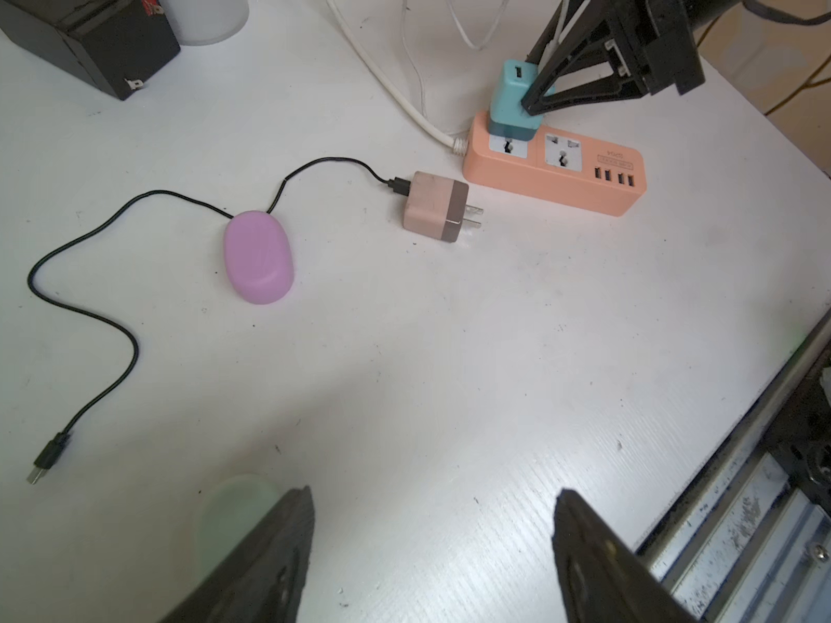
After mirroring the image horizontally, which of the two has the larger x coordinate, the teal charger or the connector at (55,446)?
The connector.

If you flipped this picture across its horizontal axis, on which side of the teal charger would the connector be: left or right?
Left.

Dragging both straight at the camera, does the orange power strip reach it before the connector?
No.

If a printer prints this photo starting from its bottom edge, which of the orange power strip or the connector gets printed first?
The connector.

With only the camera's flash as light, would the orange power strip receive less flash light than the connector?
Yes.

